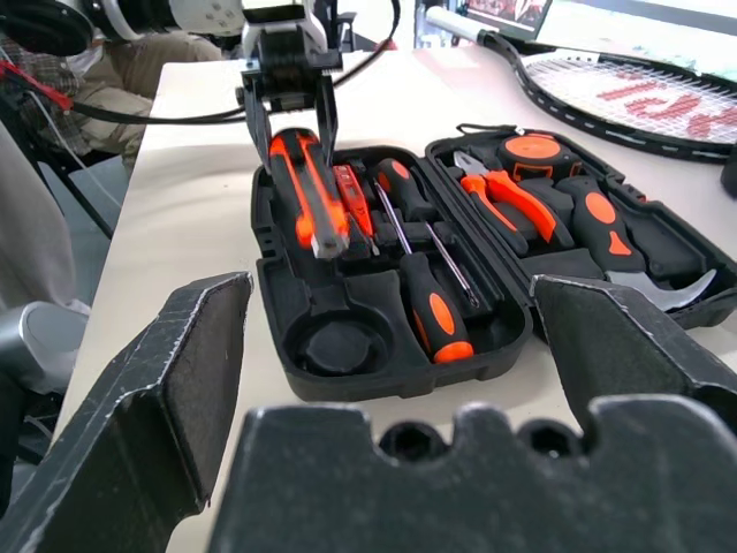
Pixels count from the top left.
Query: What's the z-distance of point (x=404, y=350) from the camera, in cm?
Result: about 23.8 centimeters
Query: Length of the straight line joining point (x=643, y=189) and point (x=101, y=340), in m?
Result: about 0.452 meters
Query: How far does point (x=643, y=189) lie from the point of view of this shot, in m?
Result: about 0.414 meters
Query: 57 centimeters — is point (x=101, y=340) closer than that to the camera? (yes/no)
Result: yes
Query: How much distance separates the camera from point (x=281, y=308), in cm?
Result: about 26.1 centimeters
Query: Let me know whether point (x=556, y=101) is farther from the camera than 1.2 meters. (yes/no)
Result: no
